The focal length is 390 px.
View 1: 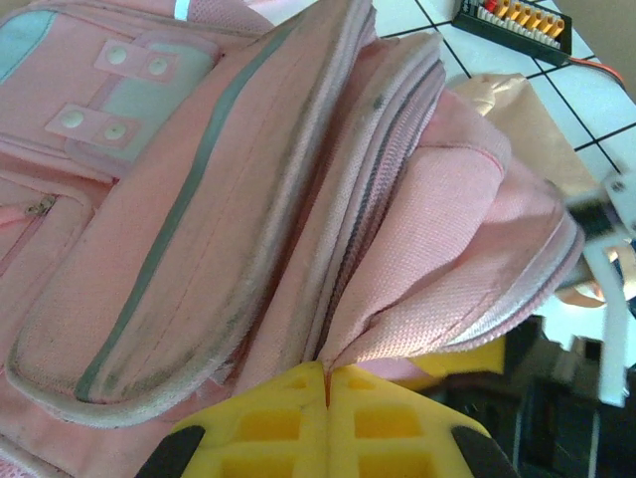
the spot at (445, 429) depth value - 6cm
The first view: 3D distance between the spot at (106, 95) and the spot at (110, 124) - 3cm
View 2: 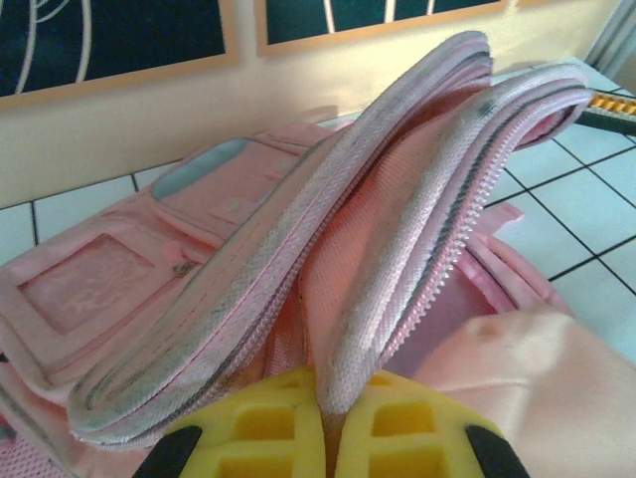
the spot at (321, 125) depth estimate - 49cm
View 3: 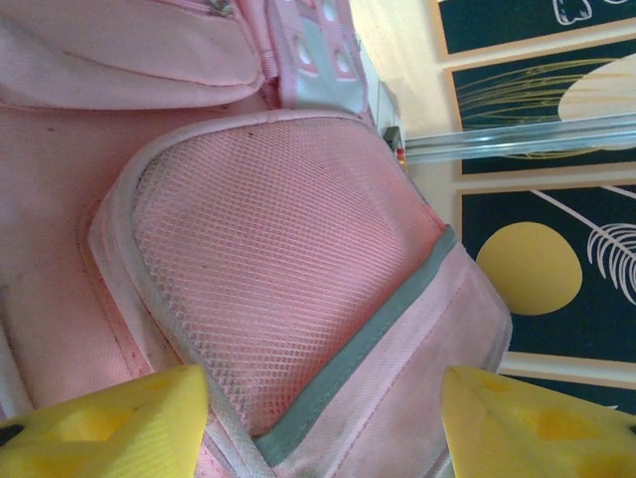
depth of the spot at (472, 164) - 82cm
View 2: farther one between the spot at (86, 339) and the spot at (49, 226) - the spot at (49, 226)
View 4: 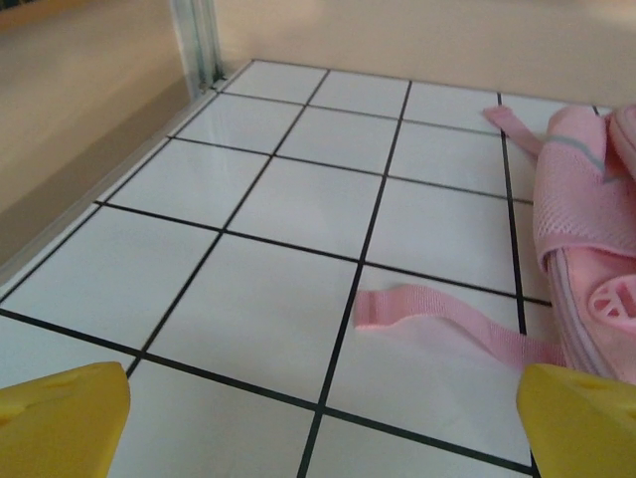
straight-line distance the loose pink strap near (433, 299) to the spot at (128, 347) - 17cm
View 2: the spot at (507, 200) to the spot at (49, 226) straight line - 48cm
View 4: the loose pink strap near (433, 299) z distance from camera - 23cm
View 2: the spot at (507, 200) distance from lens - 44cm
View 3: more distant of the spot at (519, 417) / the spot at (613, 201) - the spot at (613, 201)
